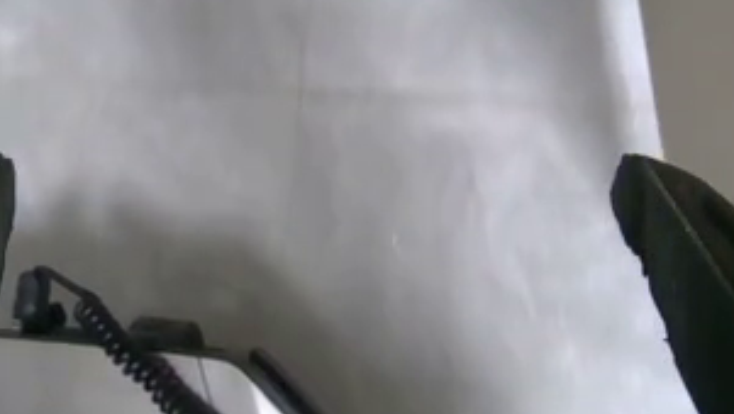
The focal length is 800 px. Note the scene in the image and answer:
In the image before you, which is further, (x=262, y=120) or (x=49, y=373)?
(x=262, y=120)

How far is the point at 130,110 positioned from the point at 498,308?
1.342 feet

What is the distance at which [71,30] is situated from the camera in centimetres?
81.2

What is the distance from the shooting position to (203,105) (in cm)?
79.5

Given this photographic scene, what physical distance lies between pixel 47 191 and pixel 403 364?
15.80 inches

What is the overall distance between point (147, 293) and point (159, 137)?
15.8 cm

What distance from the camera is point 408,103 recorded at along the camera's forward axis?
0.78 metres

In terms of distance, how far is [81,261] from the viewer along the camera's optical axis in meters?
0.80

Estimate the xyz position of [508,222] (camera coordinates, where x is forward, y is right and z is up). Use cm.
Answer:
(76.1, 12.7, -1.4)

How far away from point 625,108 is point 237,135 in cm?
35.9

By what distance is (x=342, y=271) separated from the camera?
77.3 centimetres

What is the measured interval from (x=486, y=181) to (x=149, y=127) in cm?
33.5

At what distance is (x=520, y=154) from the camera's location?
30.03 inches

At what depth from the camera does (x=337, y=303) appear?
0.77 m

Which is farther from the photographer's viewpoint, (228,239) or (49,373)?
(228,239)

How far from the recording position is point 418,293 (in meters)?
0.77

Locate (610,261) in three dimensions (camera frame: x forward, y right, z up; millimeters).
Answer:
(748, 213, -48)

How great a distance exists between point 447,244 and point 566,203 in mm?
112

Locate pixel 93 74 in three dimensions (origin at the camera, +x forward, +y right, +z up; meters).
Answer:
(0.807, -0.283, 0.138)

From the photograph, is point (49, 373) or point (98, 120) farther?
point (98, 120)

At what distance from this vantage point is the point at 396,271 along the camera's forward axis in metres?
0.77
